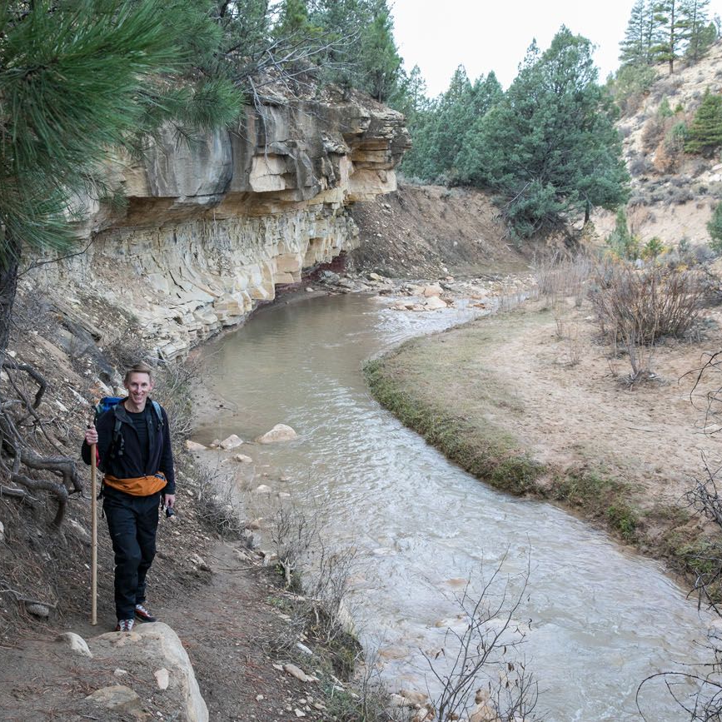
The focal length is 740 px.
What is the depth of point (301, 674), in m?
4.844
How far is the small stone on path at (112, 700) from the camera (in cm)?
352.9
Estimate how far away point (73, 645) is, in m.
3.986
